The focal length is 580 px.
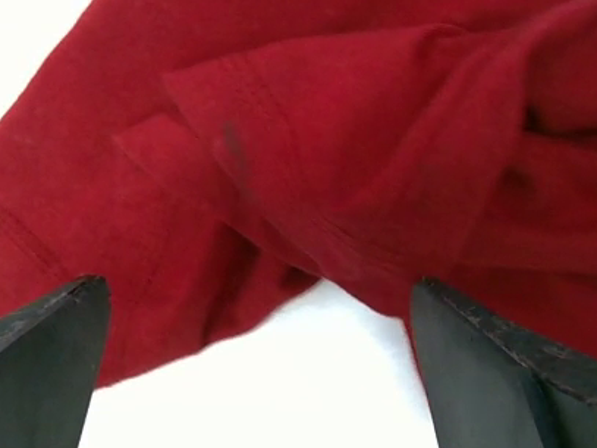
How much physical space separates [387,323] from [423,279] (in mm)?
59

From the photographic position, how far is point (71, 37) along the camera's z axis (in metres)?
0.181

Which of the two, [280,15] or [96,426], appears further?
[96,426]

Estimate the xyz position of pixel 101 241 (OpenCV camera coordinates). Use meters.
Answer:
(-0.071, 0.006, 0.204)

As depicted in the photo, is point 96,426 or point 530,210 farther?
point 96,426

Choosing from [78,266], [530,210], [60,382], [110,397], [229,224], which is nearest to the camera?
[60,382]

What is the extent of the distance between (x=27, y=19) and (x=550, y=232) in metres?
0.187

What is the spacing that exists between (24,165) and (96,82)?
0.045 m

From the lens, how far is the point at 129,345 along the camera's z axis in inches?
7.86

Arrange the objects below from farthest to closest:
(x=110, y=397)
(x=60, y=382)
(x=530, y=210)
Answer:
(x=110, y=397) → (x=530, y=210) → (x=60, y=382)

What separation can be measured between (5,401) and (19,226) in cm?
13.3

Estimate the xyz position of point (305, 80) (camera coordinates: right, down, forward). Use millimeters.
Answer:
(2, -38, 152)

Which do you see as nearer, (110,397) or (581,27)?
(581,27)

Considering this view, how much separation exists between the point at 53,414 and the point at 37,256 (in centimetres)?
11.3

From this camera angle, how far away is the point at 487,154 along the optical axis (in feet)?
0.421

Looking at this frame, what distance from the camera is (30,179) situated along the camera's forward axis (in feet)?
0.670

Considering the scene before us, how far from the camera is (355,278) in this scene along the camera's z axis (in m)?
0.159

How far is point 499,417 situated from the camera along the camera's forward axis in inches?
3.55

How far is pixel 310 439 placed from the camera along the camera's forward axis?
20.9cm

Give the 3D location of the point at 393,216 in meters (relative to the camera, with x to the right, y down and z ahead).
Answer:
(0.023, -0.002, 0.141)

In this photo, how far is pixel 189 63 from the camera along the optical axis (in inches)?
6.70

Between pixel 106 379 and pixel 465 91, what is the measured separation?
16.0 cm

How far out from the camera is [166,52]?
0.172 meters
